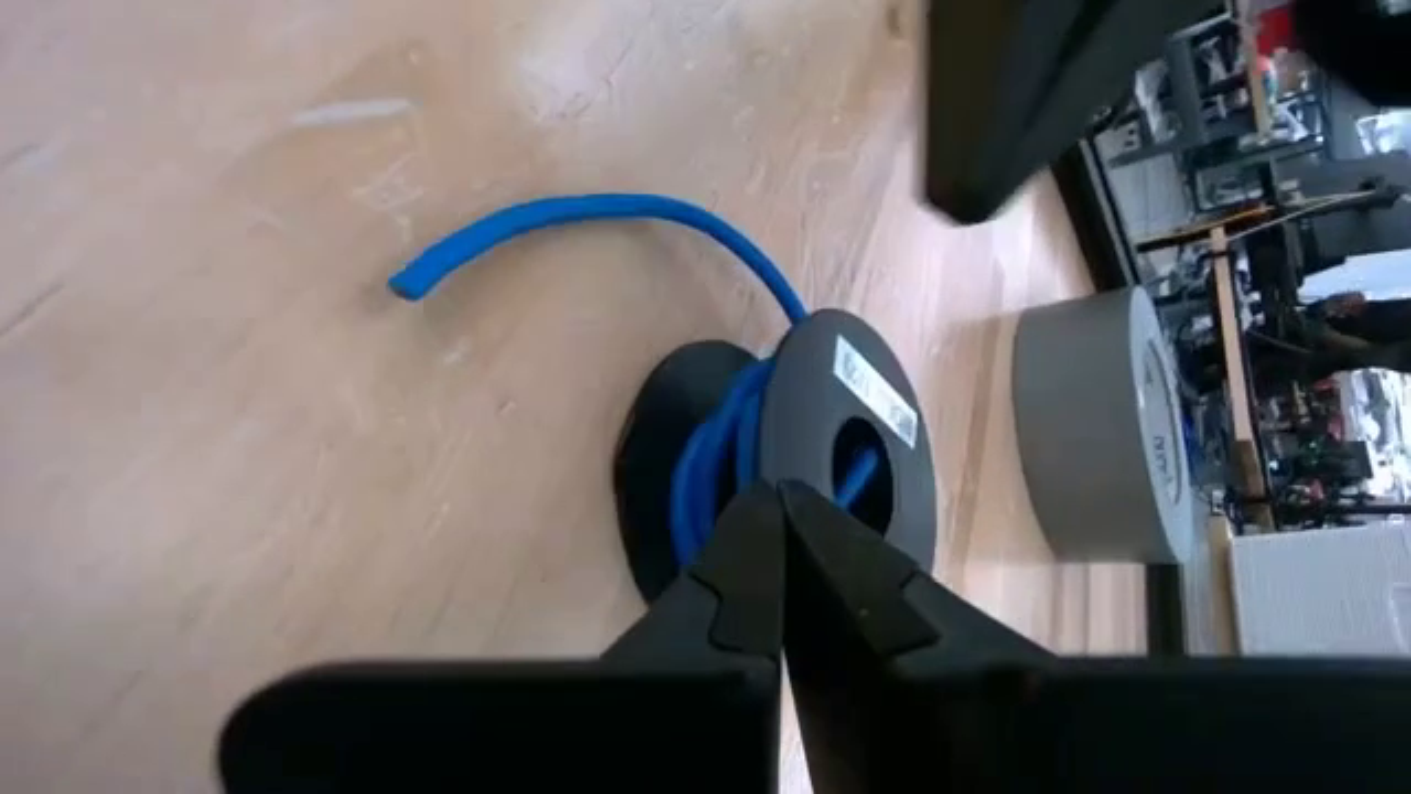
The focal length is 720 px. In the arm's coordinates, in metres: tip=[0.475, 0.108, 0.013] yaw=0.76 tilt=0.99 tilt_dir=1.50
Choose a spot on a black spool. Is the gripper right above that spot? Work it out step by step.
Black spool: pixel (821, 422)
Going straight down, the gripper lands at: (592, 525)
Gap right in the picture ≈ 0.023 m
Gap up in the picture ≈ 0.018 m
Picture right, in the arm's axes = (cos(yaw), sin(yaw)) = (cos(0.76), sin(0.76)) = (0.725, 0.689)
Picture up, in the arm's axes = (-sin(yaw), cos(yaw)) = (-0.689, 0.725)
Move = gap right × picture right + gap up × picture up = 0.023 × (0.725, 0.689) + 0.018 × (-0.689, 0.725) = (0.004, 0.029) m
Goal = tip + move = (0.475, 0.108) + (0.004, 0.029) = (0.479, 0.137) m
Distance to move = √(0.004² + 0.029²) = 0.029 m
Lined up (within 0.02 m)? 0.029 ≥ 0.02, so no
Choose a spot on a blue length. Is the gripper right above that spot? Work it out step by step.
Blue length: pixel (728, 431)
Going straight down, the gripper lands at: (592, 525)
Gap right in the picture ≈ 0.016 m
Gap up in the picture ≈ 0.018 m
Picture right, in the arm's axes = (cos(yaw), sin(yaw)) = (cos(0.76), sin(0.76)) = (0.725, 0.689)
Picture up, in the arm's axes = (-sin(yaw), cos(yaw)) = (-0.689, 0.725)
Move = gap right × picture right + gap up × picture up = 0.016 × (0.725, 0.689) + 0.018 × (-0.689, 0.725) = (-0.001, 0.024) m
Goal = tip + move = (0.475, 0.108) + (-0.001, 0.024) = (0.474, 0.132) m
Distance to move = √((-0.001)² + 0.024²) = 0.024 m
Lined up (within 0.02 m)? 0.024 ≥ 0.02, so no
